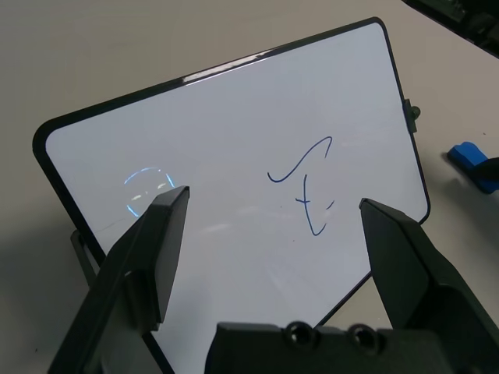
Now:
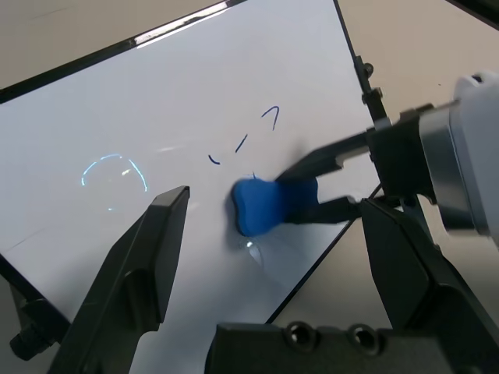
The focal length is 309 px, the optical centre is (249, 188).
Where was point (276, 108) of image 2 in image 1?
[329, 138]
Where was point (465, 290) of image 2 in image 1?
on the gripper
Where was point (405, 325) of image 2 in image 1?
on the gripper
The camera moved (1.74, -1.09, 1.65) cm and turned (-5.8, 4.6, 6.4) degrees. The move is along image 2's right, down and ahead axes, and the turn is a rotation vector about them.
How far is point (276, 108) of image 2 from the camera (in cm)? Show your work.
In image 1: (329, 138)
Lens distortion: small
With the camera's turn undone = (329, 138) rotated by (5.8, -4.6, -6.4) degrees = (297, 99)
Shift in x = 297 − 276 = 21 px
Pixels from centre = 297 − 249 = 48 px
Depth = (focal length × move right − pixels from centre × move ahead) / shift = (309 × 1.74 − 48 × 1.65) / 21 = (537.66 − 79.2) / 21 = 458.46 / 21 = 21.8 cm
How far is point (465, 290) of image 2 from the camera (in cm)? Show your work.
In image 1: it moves with the camera, so can't triangulate
Depth by eye ≈ 7.5 cm
